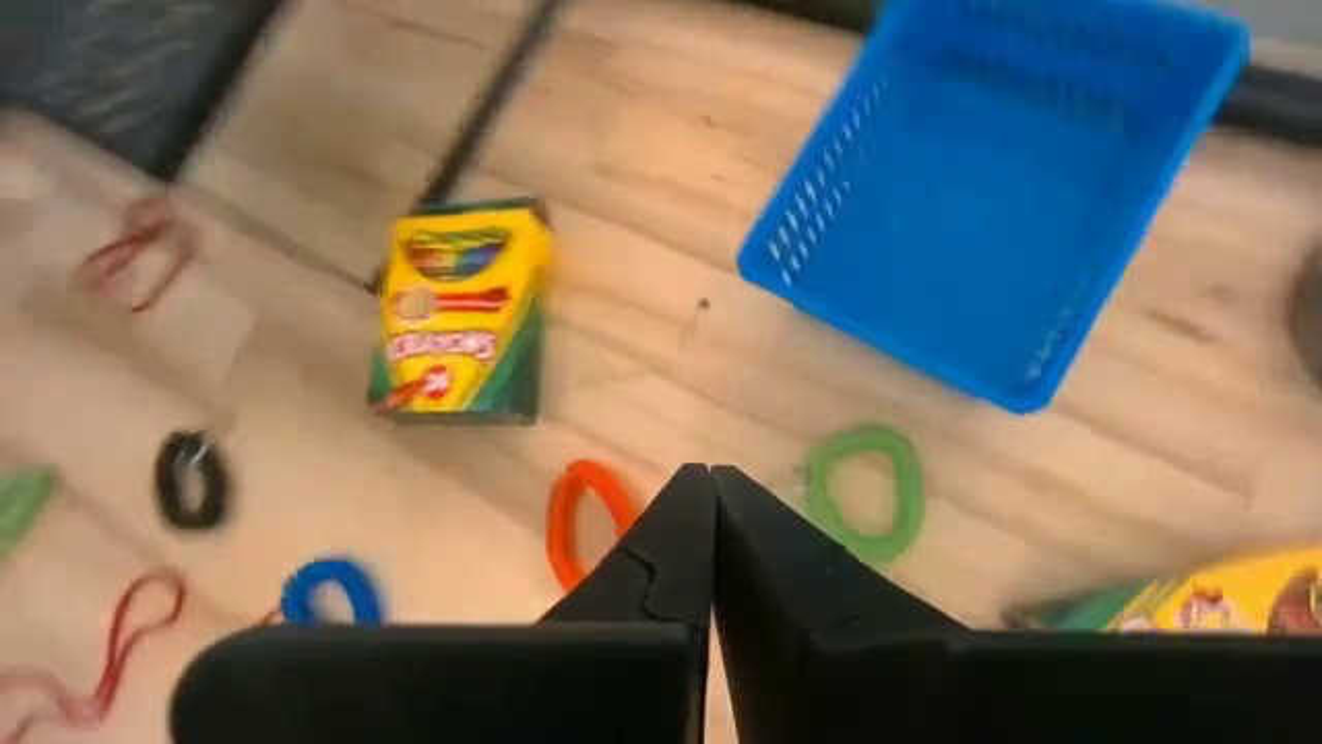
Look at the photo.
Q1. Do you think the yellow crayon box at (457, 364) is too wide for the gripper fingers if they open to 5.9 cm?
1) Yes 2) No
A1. 1)

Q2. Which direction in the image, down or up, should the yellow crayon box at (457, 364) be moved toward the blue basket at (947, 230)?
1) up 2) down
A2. 1)

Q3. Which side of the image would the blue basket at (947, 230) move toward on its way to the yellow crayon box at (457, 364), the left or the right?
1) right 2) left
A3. 2)

